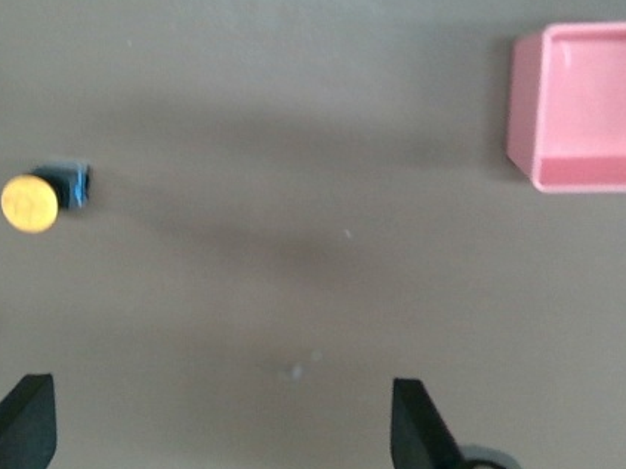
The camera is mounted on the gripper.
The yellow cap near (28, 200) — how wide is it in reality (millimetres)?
about 38mm
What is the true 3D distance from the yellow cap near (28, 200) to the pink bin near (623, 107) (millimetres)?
about 445mm
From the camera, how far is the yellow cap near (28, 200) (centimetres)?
about 39.4cm
